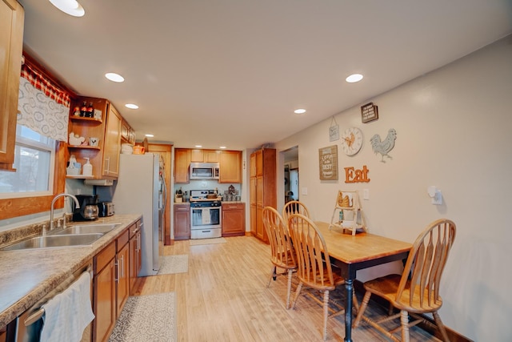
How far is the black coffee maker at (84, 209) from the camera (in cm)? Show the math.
Opposite edges: (85, 194), (85, 220)
True size ≈ 28.4 cm
Size in pixels = 220 - 194 = 26 px
Focal length ≈ 230 px
Distance from the camera = focal length × true size / size in pixels = 230 × 28.4 / 26 = 251.2 cm
